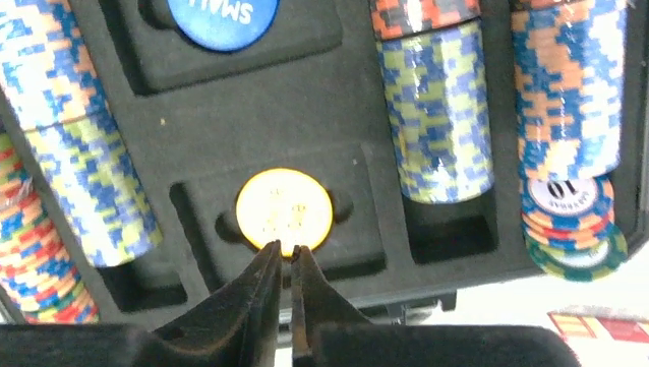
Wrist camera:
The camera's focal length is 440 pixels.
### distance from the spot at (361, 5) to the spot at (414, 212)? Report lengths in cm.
9.8 centimetres

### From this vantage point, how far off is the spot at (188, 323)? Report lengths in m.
0.077 metres

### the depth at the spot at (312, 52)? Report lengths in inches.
7.3 inches

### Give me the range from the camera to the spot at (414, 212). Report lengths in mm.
215 millimetres

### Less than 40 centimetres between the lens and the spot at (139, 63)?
yes

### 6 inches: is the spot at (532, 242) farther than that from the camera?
yes

